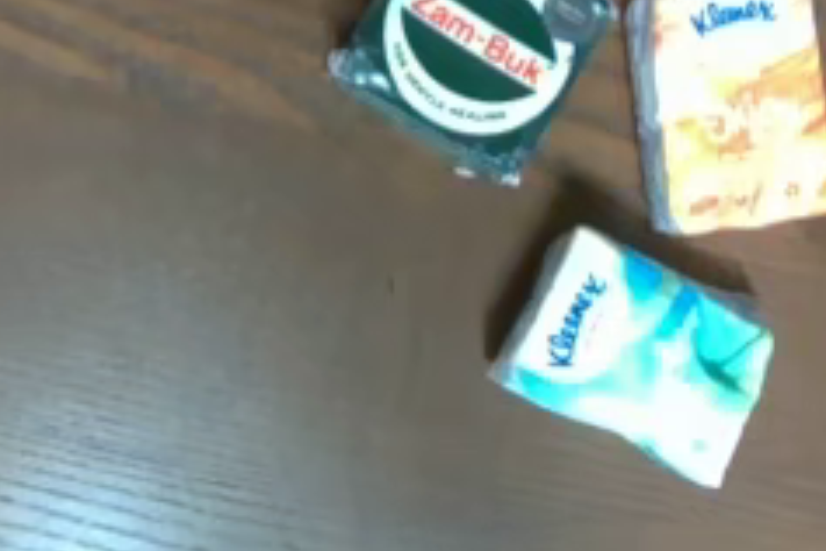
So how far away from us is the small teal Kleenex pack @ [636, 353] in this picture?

It's about 322 mm away.

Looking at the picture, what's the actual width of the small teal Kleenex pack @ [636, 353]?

My estimate is 48 mm.

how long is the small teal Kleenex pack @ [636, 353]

My estimate is 73 mm.

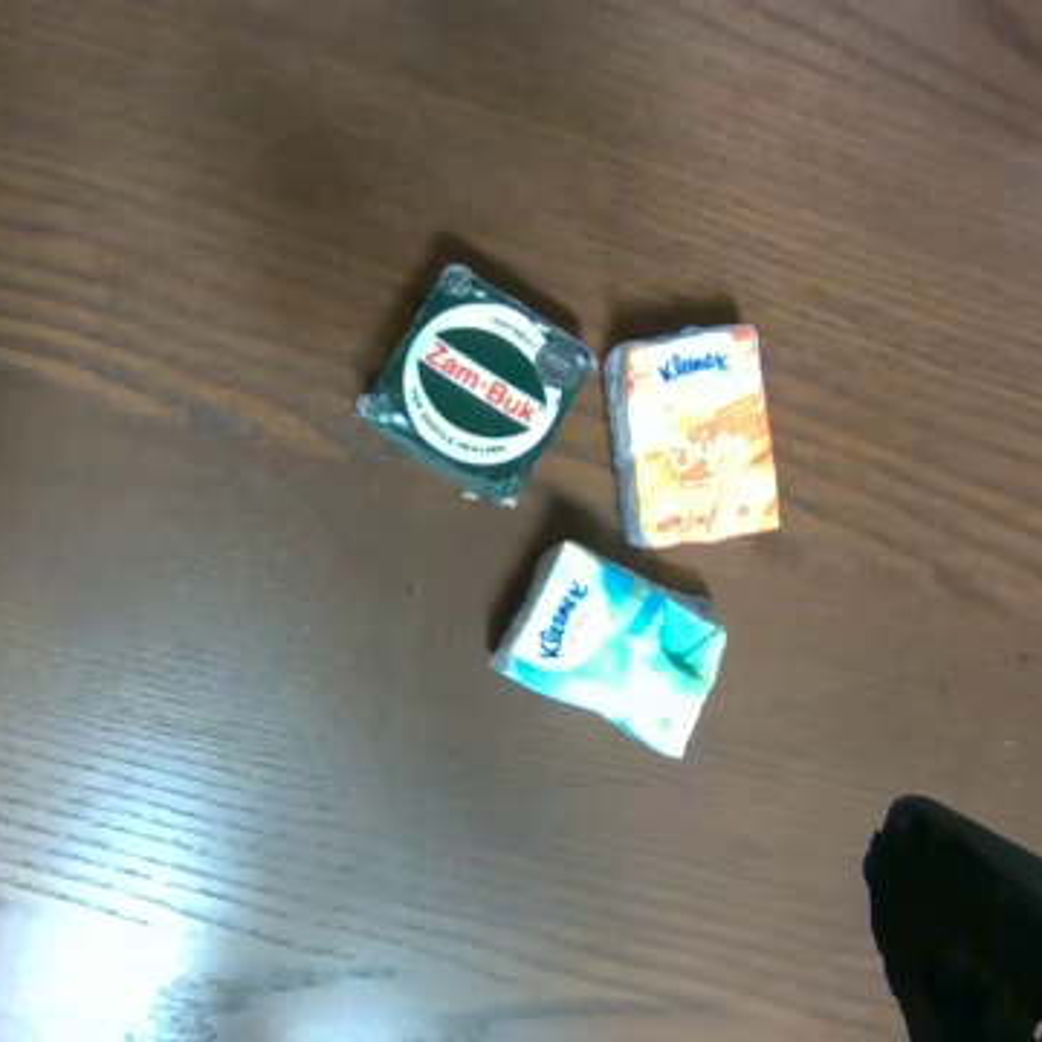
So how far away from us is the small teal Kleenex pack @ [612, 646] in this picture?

It's about 322 mm away.

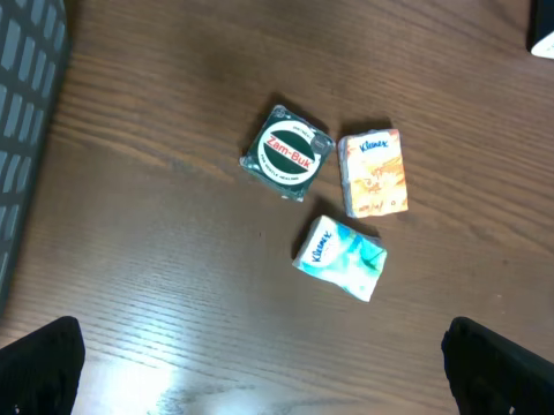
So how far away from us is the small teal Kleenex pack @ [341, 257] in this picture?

It's about 322 mm away.

